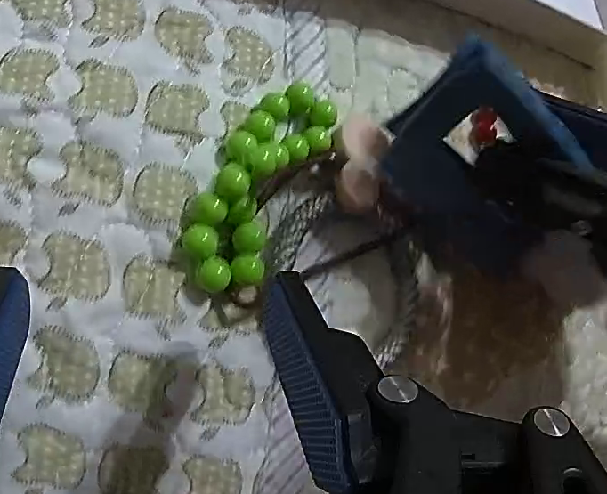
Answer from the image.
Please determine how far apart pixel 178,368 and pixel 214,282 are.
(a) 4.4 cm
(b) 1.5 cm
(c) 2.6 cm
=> (c) 2.6 cm
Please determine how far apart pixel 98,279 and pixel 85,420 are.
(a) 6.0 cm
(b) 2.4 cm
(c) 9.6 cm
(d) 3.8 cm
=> (d) 3.8 cm
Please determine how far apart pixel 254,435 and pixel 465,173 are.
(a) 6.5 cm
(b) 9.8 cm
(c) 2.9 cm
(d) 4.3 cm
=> (b) 9.8 cm
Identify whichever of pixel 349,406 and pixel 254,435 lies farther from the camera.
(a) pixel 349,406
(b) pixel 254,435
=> (b) pixel 254,435
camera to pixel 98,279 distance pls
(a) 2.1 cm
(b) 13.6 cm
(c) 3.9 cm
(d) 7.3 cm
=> (b) 13.6 cm
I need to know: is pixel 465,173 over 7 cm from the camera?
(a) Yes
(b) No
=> (a) Yes
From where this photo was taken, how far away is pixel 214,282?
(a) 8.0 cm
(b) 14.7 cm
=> (b) 14.7 cm
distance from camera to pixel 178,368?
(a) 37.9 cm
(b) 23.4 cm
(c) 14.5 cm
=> (c) 14.5 cm
